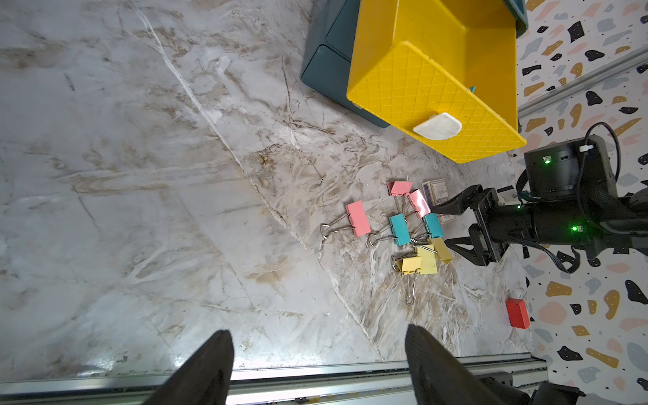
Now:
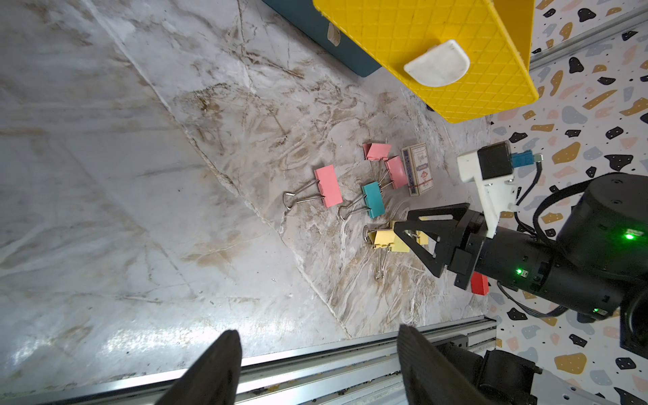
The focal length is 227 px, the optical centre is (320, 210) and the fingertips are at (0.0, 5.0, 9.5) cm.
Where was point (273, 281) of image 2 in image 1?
[313, 300]
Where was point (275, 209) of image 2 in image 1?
[314, 237]
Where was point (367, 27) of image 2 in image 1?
[384, 107]
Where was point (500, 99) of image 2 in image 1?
[495, 144]
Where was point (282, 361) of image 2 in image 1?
[321, 377]
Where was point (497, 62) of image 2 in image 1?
[484, 121]
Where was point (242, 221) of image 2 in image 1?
[289, 248]
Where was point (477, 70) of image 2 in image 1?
[470, 127]
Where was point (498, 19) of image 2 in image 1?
[476, 98]
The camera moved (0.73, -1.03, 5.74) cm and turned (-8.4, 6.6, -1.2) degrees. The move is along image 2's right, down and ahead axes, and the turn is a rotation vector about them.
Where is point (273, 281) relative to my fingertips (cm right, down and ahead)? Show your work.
Same point in image 1: (313, 300)
Lens distortion: small, but non-square pixels can throw off triangulation
Depth by eye ≈ 26.9 cm
Right of the camera ≈ -5.5 cm
Down from the camera ≈ 7.8 cm
From the fingertips = (right, down, depth) - fingertips = (-5.5, 7.8, 26.9) - (0.0, 5.0, 9.5) = (-5.5, 2.8, 17.4) cm
Between the fingers? no
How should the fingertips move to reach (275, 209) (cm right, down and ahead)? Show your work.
Same point in image 1: (314, 237)
Lens distortion: small, but non-square pixels can throw off triangulation
Depth by eye ≈ 27.4 cm
Right of the camera = (x - centre x) * depth / focal length = (275 - 320) * 27.4 / 227 = -5.4 cm
Down from the camera = (y - centre y) * depth / focal length = (209 - 210) * 27.4 / 227 = -0.1 cm
From the fingertips = (right, down, depth) - fingertips = (-5.4, -0.1, 27.4) - (0.0, 5.0, 9.5) = (-5.4, -5.1, 17.9) cm
Between the fingers? no
